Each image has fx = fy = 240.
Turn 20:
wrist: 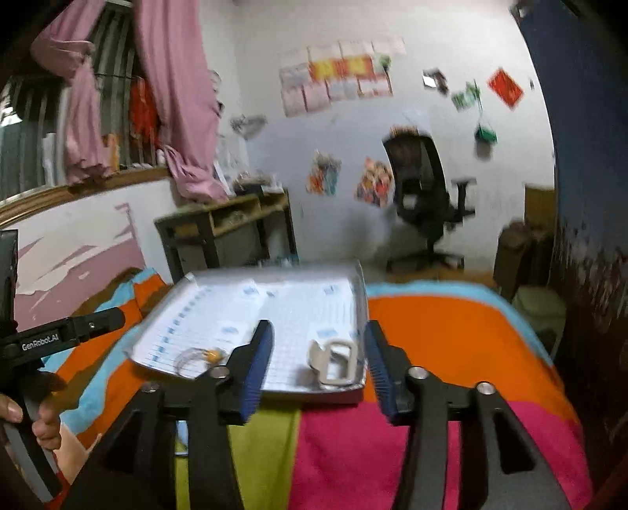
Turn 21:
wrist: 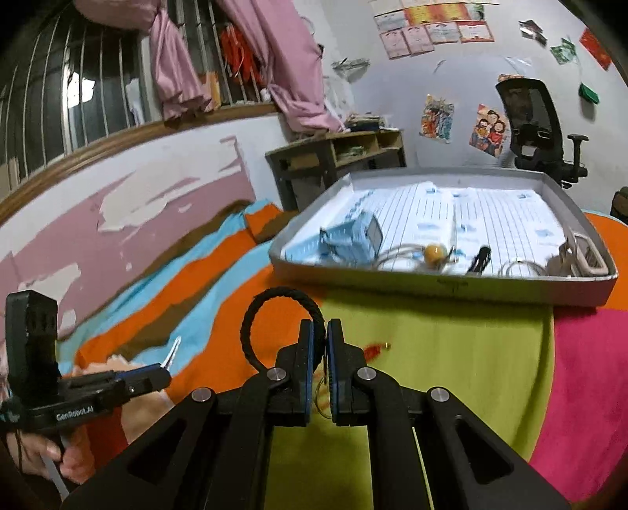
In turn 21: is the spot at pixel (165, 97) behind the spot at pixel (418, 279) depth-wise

yes

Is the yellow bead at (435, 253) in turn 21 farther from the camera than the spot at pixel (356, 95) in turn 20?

no

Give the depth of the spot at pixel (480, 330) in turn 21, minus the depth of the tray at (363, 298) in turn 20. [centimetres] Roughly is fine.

-18

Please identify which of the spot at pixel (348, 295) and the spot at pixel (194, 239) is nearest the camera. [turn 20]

spot at pixel (348, 295)

